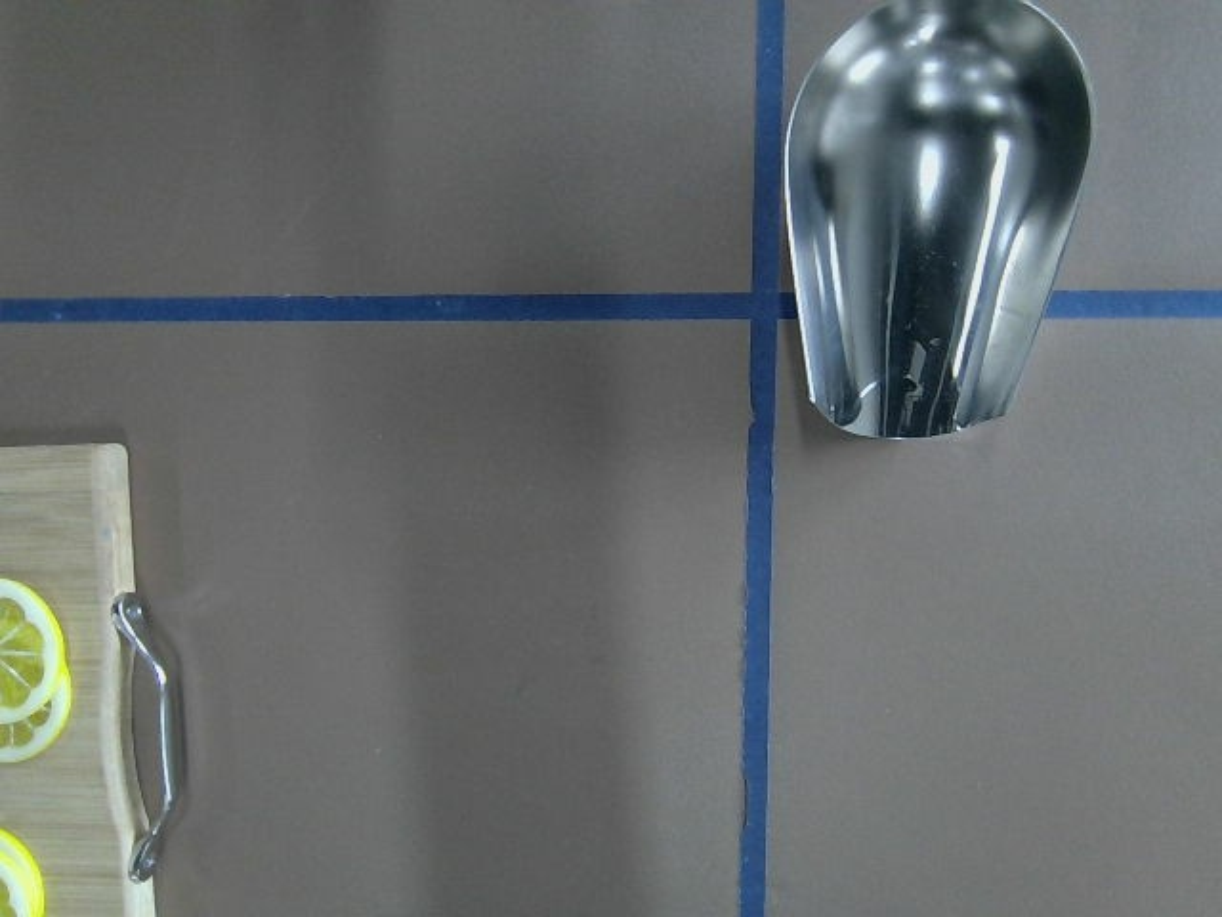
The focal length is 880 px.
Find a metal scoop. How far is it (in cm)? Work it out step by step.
Pixel: (940, 142)
Opposite edges: (789, 218), (1072, 218)
Size in the image = 1072 − 789 = 283 px
Real size ≈ 9.1 cm
Depth = focal length × real size / size in the image = 880 × 9.1 / 283 = 28.3 cm
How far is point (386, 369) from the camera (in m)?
0.353
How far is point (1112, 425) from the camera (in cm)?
32.5
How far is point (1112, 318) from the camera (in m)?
0.323
